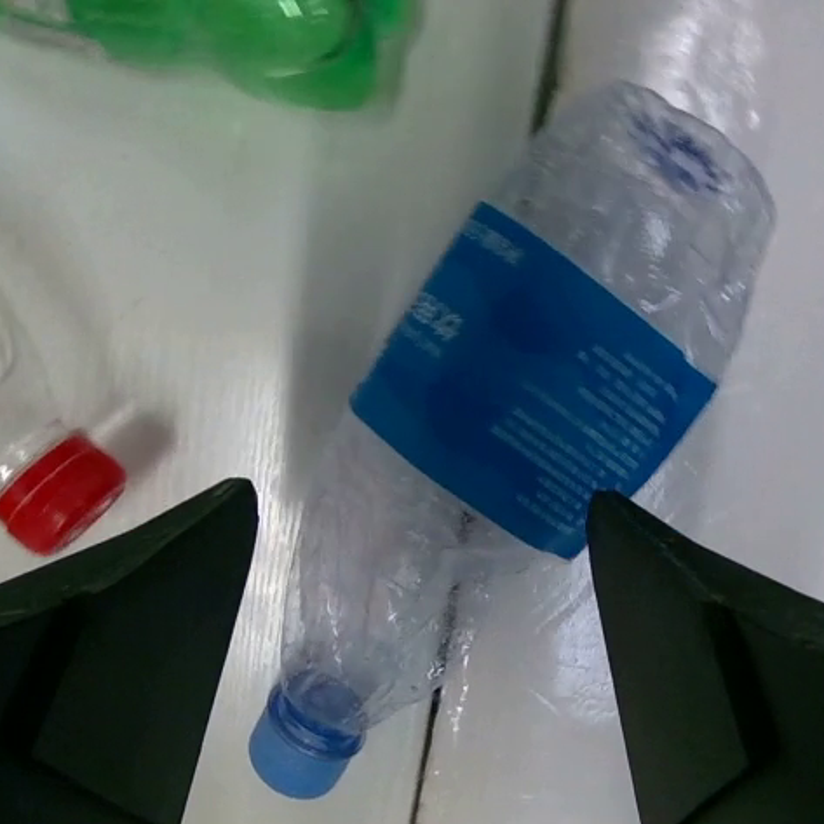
Question: In the camera view, does sliding the red cap @ <60, 495> toward the blue cap @ <300, 753> mean moving it left or right?
(1) left
(2) right
Answer: 2

Question: Would light from a torch held at the blue cap @ <300, 753> have to travel right or left across the picture to reach the red cap @ <60, 495>?
(1) left
(2) right
Answer: 1

Question: Rejecting the object shown higher in the frame, which of the red cap @ <60, 495> or the blue cap @ <300, 753> would be chosen?
(1) the blue cap
(2) the red cap
Answer: 1

